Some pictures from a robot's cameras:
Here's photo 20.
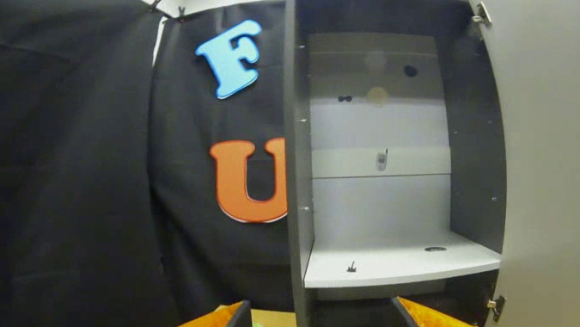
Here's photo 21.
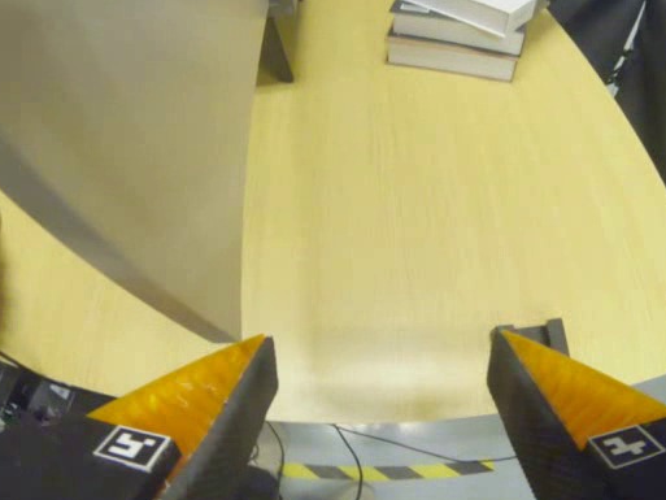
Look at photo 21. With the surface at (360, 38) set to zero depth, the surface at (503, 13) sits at -123 millimeters.
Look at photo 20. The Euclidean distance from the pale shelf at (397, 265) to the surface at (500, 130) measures 320 millimeters.
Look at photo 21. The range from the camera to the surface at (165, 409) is 103 millimeters.
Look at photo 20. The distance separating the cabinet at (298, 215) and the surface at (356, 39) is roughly 580 millimeters.
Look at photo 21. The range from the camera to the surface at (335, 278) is 299 millimeters.
